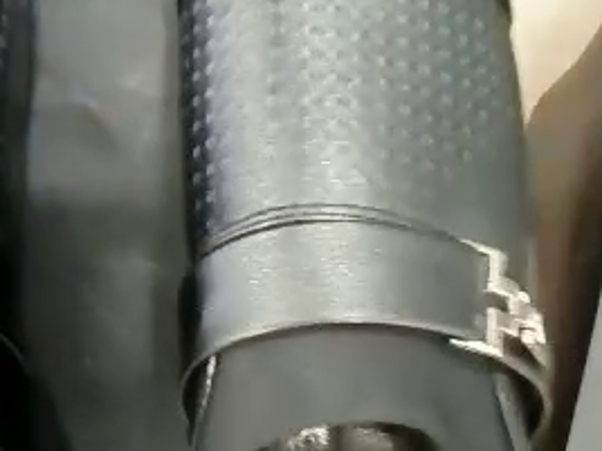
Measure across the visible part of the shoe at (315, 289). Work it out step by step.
Physical span ≈ 6.9 cm
Edges: (185, 291), (519, 288)
Apparent span = √((519 − 185)² + (291 − 288)²) = 334 px
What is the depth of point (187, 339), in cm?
16.8
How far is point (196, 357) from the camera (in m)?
0.159
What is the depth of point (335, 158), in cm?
15.7
